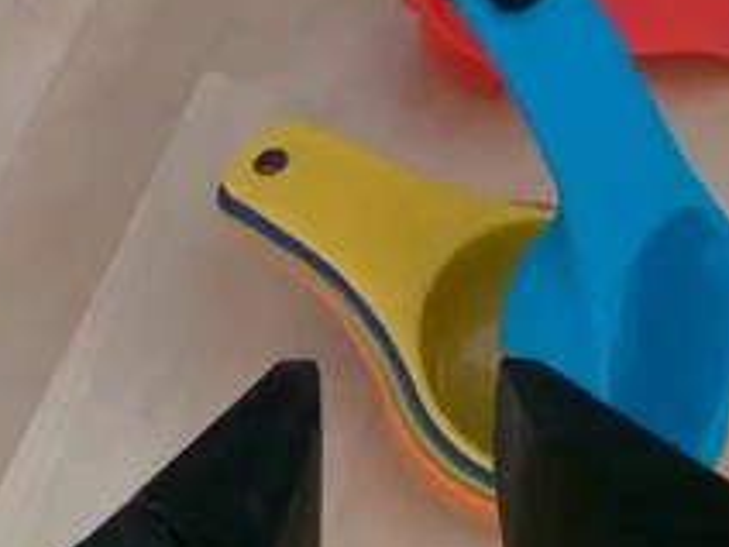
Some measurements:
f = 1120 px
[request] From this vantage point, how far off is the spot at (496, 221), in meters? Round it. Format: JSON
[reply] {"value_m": 0.29}
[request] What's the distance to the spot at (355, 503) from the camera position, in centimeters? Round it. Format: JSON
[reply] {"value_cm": 33}
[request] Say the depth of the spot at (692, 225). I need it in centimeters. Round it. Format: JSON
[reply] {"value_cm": 22}
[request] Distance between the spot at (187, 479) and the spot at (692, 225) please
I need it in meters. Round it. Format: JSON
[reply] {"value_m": 0.16}
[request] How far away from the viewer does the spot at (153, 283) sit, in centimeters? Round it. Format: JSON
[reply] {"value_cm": 35}
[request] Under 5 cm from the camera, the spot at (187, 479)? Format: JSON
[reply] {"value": false}
